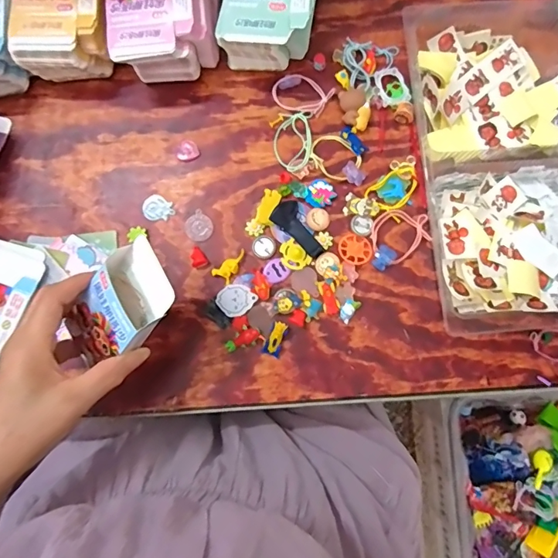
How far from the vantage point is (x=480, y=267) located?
14.92 inches

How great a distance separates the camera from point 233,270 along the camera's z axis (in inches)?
17.50

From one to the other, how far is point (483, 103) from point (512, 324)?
0.762 ft

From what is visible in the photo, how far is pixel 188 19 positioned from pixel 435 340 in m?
0.393

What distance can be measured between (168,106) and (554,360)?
47.7 centimetres

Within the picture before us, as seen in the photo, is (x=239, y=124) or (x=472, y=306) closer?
(x=472, y=306)

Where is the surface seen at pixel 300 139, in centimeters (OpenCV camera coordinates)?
(2.4, -15.0, 46.2)

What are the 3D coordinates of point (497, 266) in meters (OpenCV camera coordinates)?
(0.199, -0.011, 0.382)

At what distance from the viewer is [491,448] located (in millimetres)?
613

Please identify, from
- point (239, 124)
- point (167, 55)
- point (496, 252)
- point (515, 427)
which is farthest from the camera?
point (515, 427)

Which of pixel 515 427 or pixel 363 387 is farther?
pixel 515 427

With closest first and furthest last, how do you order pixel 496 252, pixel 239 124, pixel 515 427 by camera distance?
pixel 496 252
pixel 239 124
pixel 515 427

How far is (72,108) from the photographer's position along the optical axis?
48.7cm

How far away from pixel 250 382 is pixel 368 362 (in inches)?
4.45

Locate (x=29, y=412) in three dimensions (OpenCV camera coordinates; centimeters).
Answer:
(-16.7, 8.8, 33.2)

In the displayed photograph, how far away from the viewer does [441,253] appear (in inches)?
14.97

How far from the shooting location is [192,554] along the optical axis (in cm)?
25.4

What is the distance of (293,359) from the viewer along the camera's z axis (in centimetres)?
43.4

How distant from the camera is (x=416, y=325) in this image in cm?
42.4

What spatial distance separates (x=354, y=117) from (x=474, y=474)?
493mm

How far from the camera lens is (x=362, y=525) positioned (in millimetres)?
416

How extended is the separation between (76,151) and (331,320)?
318mm

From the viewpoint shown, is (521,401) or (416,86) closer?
(416,86)
